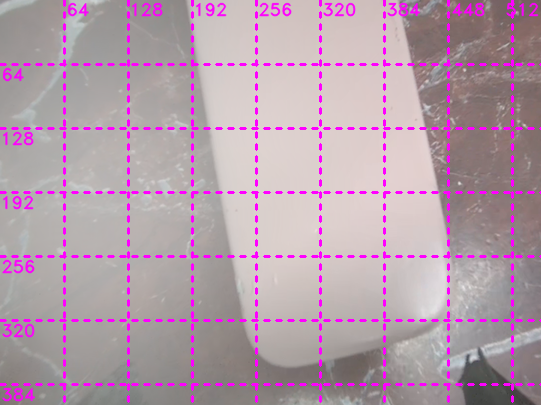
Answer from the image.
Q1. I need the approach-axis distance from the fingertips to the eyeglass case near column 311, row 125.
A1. The eyeglass case near column 311, row 125 lies ahead of the gripper tips, along the gripper axis, by 3.8 cm.

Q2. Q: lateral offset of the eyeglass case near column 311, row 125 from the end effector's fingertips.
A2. Measured left/right from the fingertips, the eyeglass case near column 311, row 125 sits 0.3 cm to the right.

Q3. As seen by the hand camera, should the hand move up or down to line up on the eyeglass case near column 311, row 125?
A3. In the gripper's camera frame, the direction toward the eyeglass case near column 311, row 125 is up.

